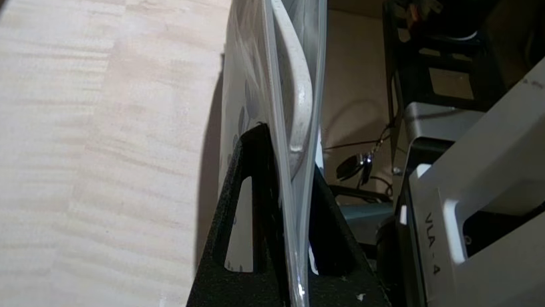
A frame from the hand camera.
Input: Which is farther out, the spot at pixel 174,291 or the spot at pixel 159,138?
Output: spot at pixel 159,138
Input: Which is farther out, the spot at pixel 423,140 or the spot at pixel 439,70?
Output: spot at pixel 439,70
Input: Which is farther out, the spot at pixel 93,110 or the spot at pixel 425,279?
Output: spot at pixel 425,279
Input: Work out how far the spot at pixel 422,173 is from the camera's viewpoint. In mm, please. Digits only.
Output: 496
